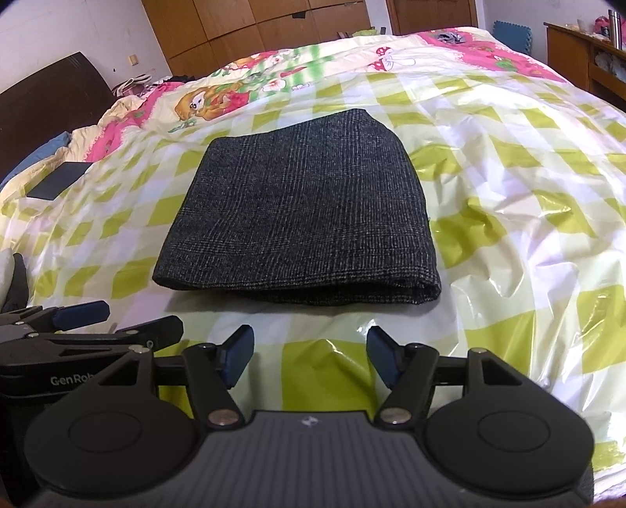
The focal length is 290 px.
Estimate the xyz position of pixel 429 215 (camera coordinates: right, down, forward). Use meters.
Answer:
(0.102, -0.038, 0.229)

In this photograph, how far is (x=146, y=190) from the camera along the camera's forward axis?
1.307 ft

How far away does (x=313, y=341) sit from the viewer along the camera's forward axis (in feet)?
0.551

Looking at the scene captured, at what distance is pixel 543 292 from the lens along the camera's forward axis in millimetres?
139

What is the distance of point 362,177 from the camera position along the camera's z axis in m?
0.244

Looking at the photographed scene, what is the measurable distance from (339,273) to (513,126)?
33.6 centimetres

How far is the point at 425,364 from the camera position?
0.078 metres

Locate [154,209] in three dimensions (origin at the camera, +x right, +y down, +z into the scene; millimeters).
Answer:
(-210, -70, 353)

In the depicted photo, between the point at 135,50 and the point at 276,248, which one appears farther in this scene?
the point at 135,50

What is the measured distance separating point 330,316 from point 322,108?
38.3 cm

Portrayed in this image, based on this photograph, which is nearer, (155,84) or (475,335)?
(475,335)

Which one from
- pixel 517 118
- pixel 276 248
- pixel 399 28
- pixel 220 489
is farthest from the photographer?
pixel 399 28

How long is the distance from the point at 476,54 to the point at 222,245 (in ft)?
2.882

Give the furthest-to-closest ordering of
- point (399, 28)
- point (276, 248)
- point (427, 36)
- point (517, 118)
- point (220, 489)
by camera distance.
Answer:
point (399, 28) > point (427, 36) > point (517, 118) > point (276, 248) > point (220, 489)

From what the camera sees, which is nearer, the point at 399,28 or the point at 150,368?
the point at 150,368

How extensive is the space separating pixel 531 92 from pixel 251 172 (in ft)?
1.779

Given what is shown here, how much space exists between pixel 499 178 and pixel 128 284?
38.1 cm

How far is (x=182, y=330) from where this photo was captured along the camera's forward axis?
17.7 cm

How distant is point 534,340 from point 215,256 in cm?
22.7

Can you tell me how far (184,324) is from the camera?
21.0cm

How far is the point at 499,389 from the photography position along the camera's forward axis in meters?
0.058

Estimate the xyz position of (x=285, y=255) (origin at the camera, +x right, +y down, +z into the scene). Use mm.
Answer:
(-17, -4, 202)

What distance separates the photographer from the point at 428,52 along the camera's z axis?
1.899ft
